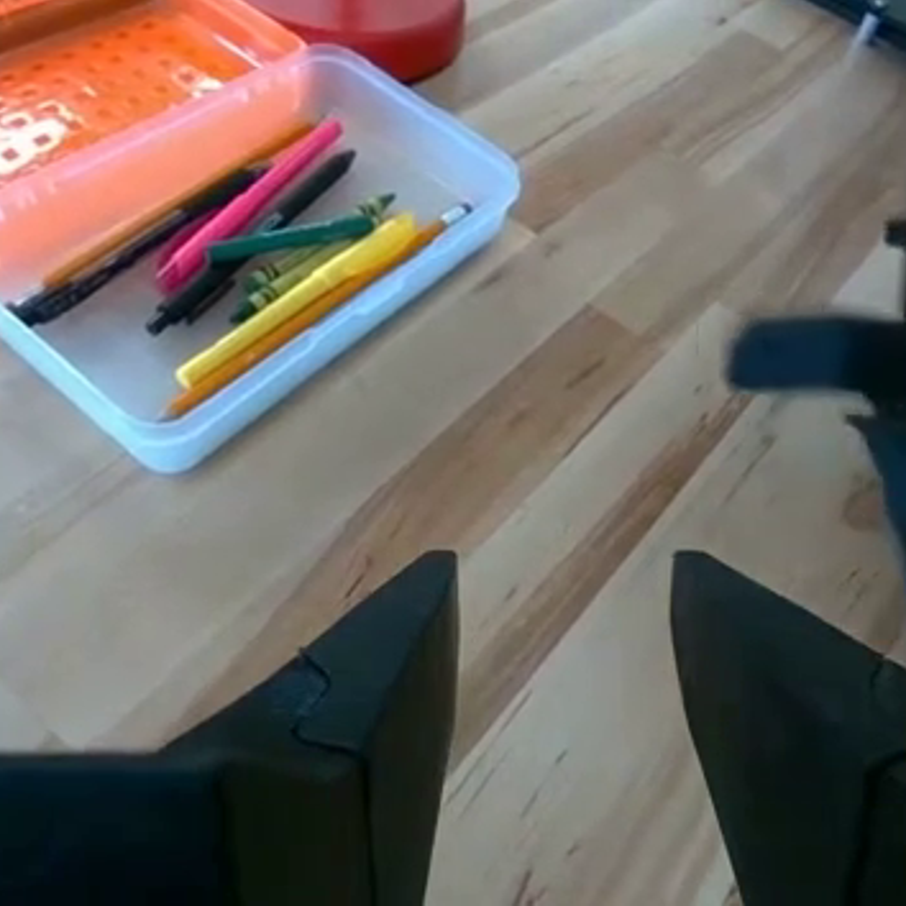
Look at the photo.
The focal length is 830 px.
Test item: indicate whether the pen seen at (387, 239) is located left or right of the gripper. Answer in a sentence.
Relative to the gripper, the pen seen at (387, 239) is on the left.

Looking through the gripper camera, what's the vertical distance between the gripper's aim line and the pen seen at (387, 239)? Answer in a sentence.
Measured in the wrist cam image, the pen seen at (387, 239)'s vertical distance from the end effector's aim line is 1.9 cm up.

